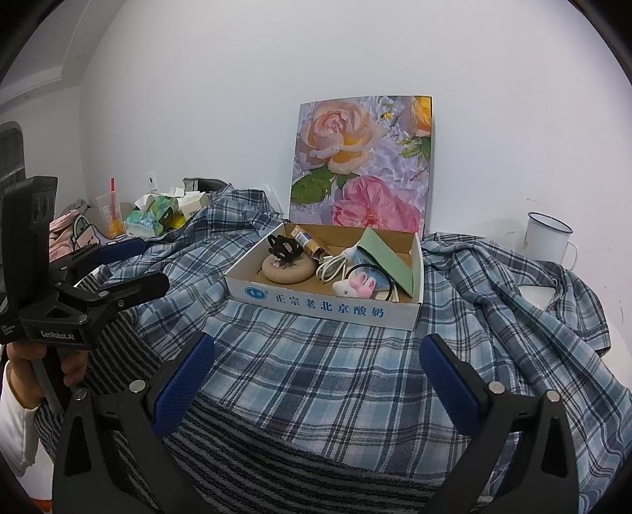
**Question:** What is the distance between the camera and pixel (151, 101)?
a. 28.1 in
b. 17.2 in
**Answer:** a. 28.1 in

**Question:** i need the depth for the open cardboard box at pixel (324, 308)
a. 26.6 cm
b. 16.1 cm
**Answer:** a. 26.6 cm

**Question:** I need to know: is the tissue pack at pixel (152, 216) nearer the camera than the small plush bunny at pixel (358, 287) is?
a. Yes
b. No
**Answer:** b. No

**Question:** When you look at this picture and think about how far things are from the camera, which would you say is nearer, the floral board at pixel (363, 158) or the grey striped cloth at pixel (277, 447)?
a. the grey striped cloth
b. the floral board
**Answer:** a. the grey striped cloth

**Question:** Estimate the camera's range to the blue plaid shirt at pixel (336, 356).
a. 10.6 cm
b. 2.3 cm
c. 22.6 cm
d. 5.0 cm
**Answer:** c. 22.6 cm

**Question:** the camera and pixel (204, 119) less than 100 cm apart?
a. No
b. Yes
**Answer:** b. Yes

